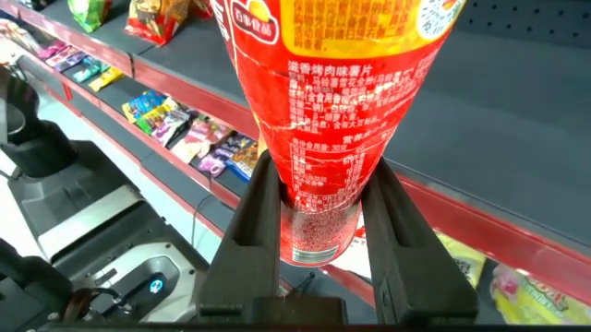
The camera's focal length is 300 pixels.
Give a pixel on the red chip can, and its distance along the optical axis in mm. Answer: (342, 74), 57 millimeters
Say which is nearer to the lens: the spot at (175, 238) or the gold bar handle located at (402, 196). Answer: No gold bar handle visible.
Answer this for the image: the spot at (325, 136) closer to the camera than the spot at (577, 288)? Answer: Yes.
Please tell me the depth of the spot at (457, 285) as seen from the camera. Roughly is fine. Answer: 71 millimeters.
